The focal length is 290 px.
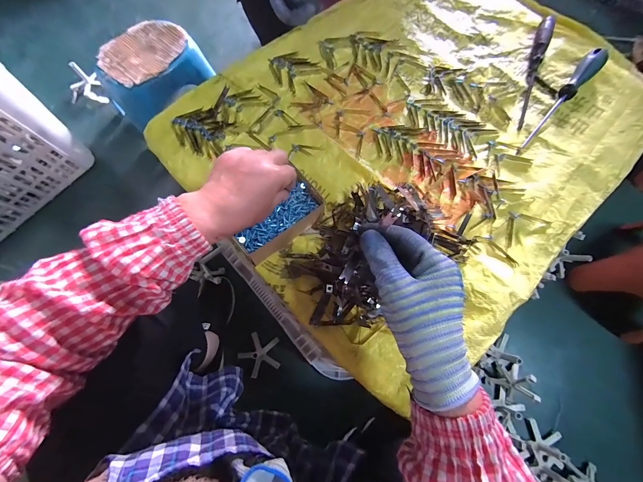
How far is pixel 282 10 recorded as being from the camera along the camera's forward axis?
0.50 metres

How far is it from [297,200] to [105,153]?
846 mm

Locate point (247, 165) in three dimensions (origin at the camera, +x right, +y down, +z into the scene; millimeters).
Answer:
(-80, -81, 308)

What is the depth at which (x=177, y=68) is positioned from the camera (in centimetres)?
79.8

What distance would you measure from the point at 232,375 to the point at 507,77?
2.379 ft

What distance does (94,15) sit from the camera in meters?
1.02

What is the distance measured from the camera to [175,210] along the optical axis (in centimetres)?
27.7

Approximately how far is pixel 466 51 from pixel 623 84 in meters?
0.27

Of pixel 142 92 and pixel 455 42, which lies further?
pixel 142 92

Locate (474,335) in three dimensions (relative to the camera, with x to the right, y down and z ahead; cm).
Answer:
(19.4, 12.1, 36.6)

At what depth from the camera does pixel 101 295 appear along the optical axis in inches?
9.93

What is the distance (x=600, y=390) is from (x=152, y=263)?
1.03 m

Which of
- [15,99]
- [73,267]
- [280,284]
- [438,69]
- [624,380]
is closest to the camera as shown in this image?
[73,267]

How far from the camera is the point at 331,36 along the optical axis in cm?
53.2

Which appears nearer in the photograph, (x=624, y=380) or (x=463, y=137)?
(x=463, y=137)

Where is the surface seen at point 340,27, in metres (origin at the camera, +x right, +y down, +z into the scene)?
(0.036, -0.399, 0.538)

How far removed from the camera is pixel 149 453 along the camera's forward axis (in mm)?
245

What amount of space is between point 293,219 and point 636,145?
580 millimetres

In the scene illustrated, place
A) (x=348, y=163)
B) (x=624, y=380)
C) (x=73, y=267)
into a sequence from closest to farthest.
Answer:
(x=73, y=267)
(x=348, y=163)
(x=624, y=380)

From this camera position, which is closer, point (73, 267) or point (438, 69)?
point (73, 267)

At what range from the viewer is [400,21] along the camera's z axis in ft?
1.80

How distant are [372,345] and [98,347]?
29.3 cm

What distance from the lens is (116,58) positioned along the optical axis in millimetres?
782
